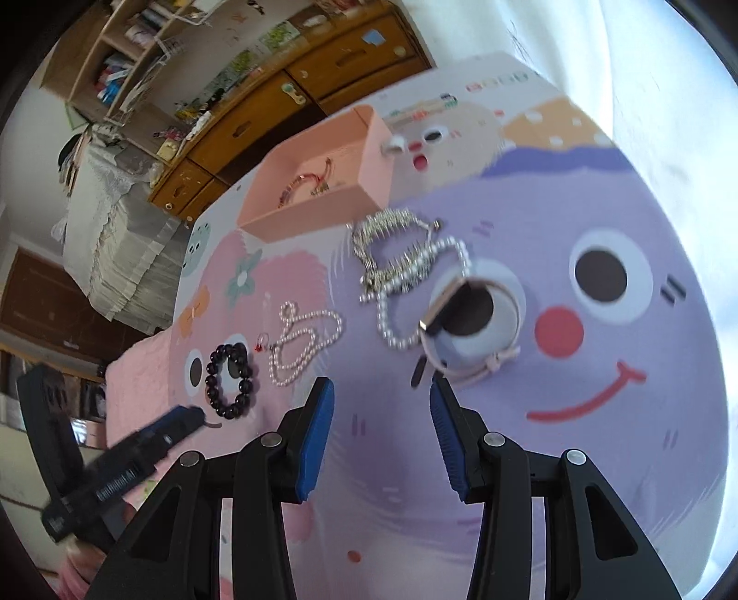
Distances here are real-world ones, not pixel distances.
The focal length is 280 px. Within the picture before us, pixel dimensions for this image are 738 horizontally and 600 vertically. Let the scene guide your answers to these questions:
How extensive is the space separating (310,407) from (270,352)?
0.194 metres

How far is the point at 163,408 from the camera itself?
24.55 inches

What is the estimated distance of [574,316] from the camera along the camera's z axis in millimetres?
152

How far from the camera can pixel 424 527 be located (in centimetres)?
15.6

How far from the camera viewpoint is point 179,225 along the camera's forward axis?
1.121 metres

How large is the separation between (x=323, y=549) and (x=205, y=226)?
55.5 centimetres

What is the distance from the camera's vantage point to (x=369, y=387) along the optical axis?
0.207m

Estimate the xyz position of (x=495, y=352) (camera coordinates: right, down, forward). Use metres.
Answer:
(0.073, 0.023, 0.171)

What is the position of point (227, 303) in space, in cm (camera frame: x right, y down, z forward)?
(-19.9, -1.8, 33.3)

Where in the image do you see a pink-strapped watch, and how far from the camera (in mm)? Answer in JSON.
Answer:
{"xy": [471, 323], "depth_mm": 184}

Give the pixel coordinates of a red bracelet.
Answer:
[305, 183]

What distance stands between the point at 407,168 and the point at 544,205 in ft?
0.446

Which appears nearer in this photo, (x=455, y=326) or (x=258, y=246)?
(x=455, y=326)

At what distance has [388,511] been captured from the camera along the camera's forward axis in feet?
0.562

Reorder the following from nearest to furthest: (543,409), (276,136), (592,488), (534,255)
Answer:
(592,488) < (543,409) < (534,255) < (276,136)

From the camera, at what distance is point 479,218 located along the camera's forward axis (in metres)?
0.202

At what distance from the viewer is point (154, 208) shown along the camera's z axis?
985 mm

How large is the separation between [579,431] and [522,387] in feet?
0.160

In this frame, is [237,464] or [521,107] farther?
[521,107]
